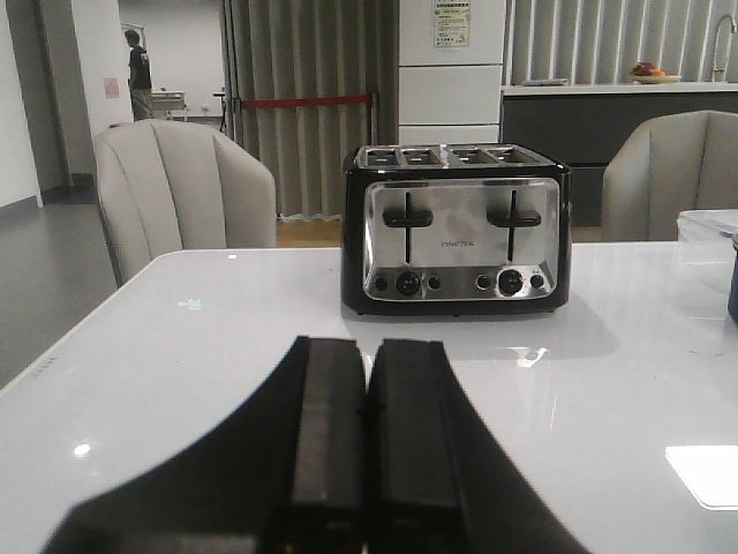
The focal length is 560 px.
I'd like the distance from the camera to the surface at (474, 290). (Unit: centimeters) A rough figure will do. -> About 64 centimeters.
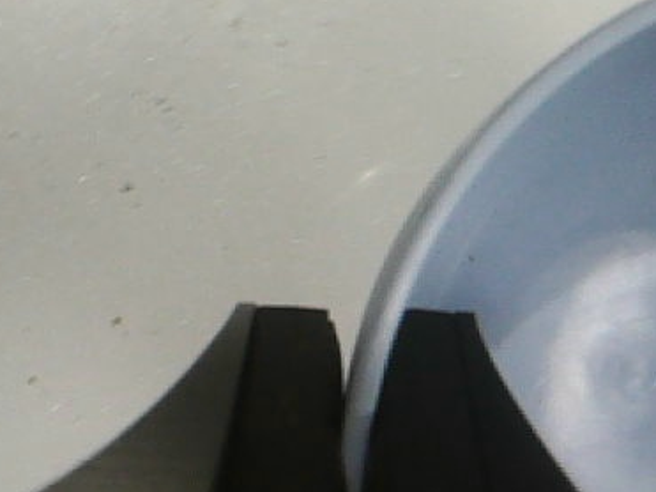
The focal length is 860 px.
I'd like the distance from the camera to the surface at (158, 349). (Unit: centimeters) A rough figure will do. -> About 23 centimeters.
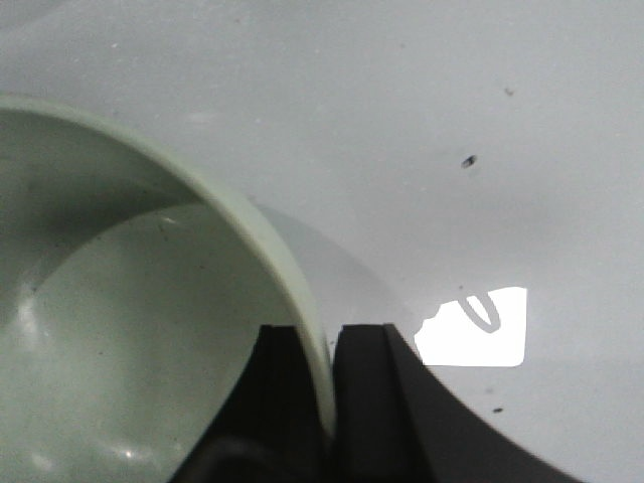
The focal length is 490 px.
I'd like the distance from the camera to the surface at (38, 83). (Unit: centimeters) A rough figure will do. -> About 16 centimeters.
